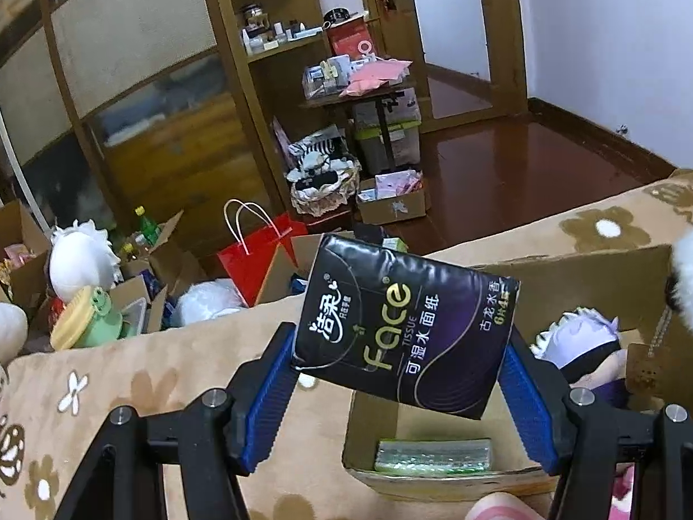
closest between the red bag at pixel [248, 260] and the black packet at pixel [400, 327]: The black packet.
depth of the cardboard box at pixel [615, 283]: 237 millimeters.
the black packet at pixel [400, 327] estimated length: 61 millimeters.
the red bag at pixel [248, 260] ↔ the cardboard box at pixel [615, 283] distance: 755 millimeters.
